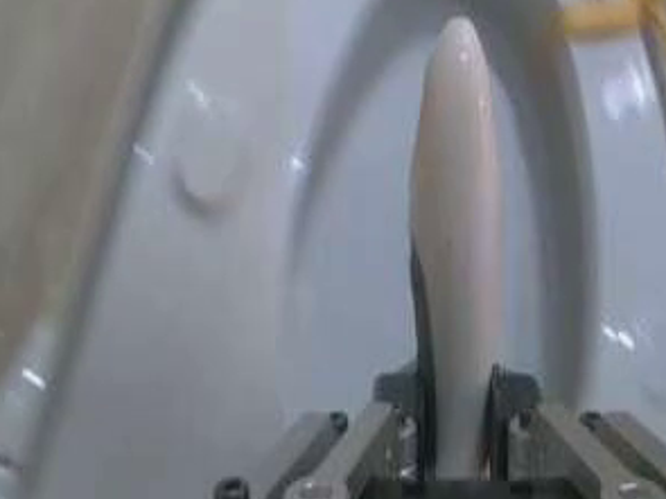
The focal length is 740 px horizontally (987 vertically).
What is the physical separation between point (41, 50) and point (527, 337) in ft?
1.45

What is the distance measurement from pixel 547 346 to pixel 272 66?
229 mm

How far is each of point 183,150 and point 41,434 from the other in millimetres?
107

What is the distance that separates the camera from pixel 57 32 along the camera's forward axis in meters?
0.65

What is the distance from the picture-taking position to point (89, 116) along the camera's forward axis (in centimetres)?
66.4

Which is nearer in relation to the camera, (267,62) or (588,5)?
(267,62)

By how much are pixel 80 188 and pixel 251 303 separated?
0.37m

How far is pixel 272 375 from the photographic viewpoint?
13.86 inches

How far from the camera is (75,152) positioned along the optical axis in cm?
66.2

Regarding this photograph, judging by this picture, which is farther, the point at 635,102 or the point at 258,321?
the point at 635,102

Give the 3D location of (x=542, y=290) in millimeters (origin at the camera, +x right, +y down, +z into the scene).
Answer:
(140, 21, 479)

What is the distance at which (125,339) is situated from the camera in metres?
0.33

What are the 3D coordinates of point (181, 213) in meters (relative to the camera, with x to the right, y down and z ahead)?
(-0.066, -0.013, 0.337)

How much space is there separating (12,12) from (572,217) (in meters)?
0.47

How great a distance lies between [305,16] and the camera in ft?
1.31

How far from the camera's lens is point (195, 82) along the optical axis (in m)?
0.34

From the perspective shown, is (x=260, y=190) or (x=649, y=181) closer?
(x=260, y=190)

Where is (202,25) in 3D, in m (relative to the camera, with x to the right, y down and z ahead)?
(-0.061, -0.079, 0.352)

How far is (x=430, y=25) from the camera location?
19.70 inches

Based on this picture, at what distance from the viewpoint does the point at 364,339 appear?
47.3 centimetres

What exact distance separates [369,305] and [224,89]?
16.7cm
